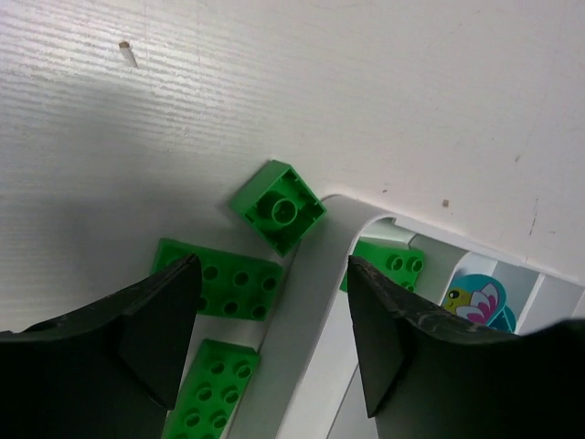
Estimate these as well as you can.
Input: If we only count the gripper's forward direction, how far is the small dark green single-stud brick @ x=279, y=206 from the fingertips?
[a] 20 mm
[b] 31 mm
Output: [b]
